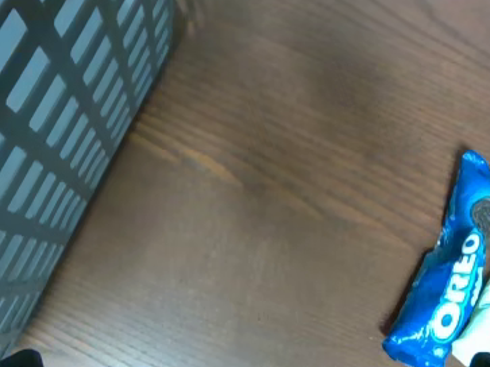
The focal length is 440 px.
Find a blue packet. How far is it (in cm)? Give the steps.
Location: (447, 285)
Edges: (427, 253), (483, 277)
Apparent size = √((483 - 427)² + (277 - 253)²) = 61 px
Real size ≈ 4.9 cm
Distance = focal length · real size / apparent size = 440 · 4.9 / 61 = 35.3 cm
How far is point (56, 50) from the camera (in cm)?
19.3
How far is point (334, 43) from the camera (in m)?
0.410
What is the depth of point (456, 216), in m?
0.373
